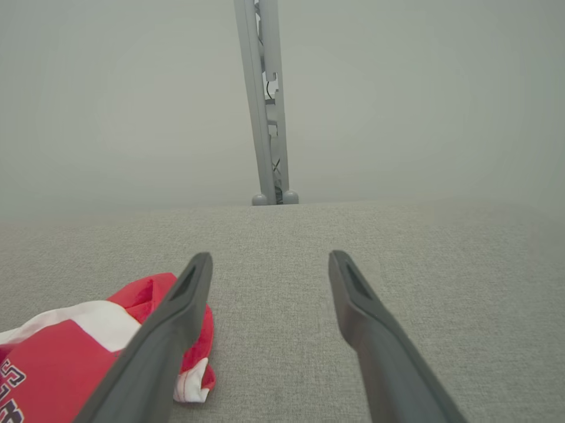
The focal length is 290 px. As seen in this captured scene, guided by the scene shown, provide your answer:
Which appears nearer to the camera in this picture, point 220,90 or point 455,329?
point 455,329

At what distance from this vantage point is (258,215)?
39.2 centimetres

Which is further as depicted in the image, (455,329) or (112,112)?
(112,112)

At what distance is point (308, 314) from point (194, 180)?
0.553m

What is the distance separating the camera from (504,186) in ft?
2.267

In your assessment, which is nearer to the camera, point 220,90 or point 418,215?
point 418,215

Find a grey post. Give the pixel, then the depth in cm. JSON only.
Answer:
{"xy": [267, 99], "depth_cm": 62.9}

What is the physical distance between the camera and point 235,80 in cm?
60.3

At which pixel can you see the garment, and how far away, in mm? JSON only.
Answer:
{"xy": [37, 353], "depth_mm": 153}

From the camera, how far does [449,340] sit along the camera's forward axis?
0.698ft

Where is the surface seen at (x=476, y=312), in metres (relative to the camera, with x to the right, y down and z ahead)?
(0.157, 0.082, 0.234)

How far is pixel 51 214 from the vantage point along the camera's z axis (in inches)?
29.55

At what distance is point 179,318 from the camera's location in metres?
0.074

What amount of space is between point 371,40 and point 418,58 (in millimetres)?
96

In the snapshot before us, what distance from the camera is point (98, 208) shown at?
2.451 ft

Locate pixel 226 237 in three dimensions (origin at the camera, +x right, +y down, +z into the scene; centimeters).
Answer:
(-6.9, 3.1, 34.6)

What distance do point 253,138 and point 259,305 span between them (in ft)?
1.589

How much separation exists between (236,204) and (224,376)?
56.6cm

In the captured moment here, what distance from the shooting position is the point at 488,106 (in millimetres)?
609
